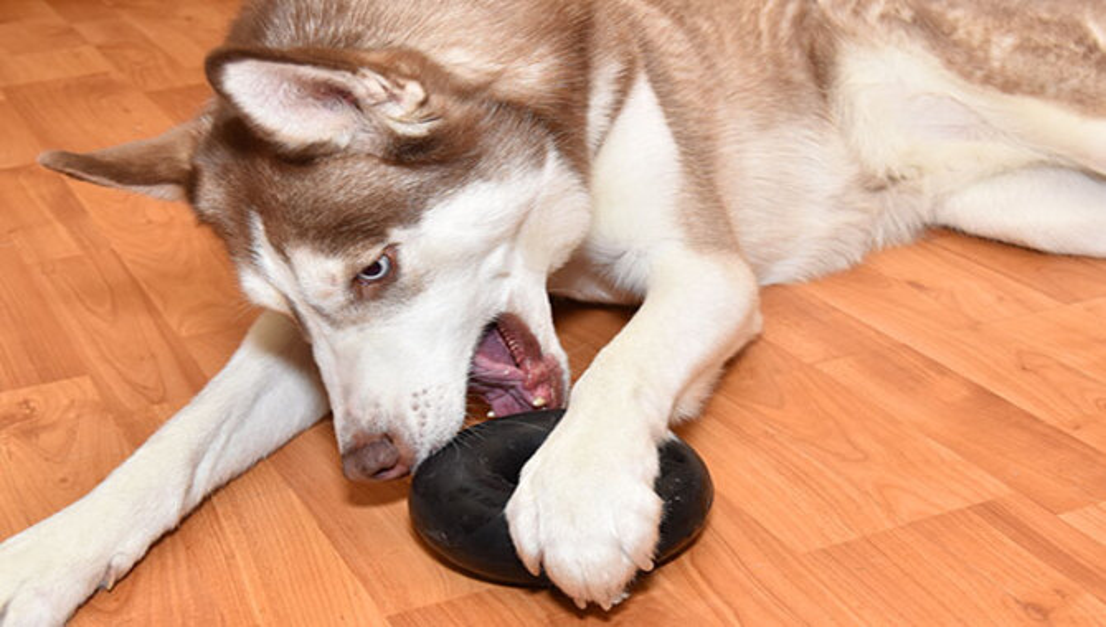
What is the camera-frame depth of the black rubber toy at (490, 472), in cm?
100.0
